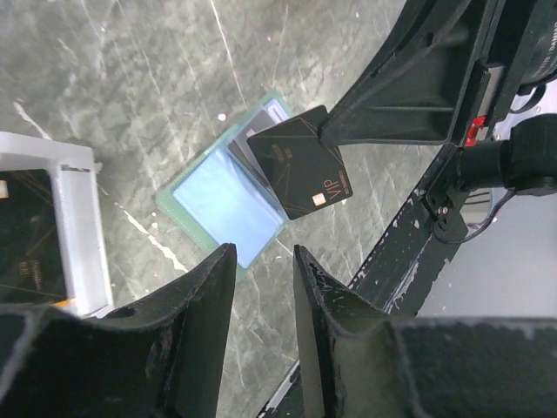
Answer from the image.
Between the spot at pixel (198, 358) and the black card at (300, 172), the nearer to the camera turns out to be the spot at pixel (198, 358).
The camera sees the card holder at (222, 205) at a depth of 29.7 cm.
The real-world distance between the card holder at (222, 205) and the black card at (300, 172) is approximately 9.1 cm.
The distance between the lens and the spot at pixel (65, 248) is 20.6 cm.
The estimated distance from the shallow white tray at (83, 226) to the spot at pixel (459, 251) is 47.7 cm.
